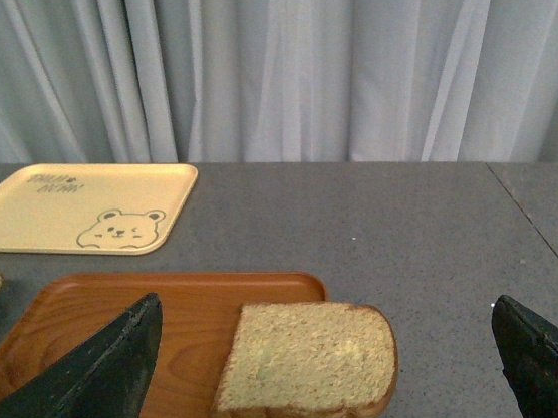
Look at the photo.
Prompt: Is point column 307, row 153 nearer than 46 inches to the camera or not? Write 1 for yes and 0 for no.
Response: 1

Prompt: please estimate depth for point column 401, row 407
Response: Roughly 12.5 inches.

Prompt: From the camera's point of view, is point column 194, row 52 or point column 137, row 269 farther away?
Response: Point column 194, row 52.

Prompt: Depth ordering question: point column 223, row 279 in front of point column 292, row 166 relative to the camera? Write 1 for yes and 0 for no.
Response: 1

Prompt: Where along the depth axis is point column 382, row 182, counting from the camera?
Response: Roughly 24.6 inches.

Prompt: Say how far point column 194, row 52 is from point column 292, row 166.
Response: Roughly 9.3 inches.

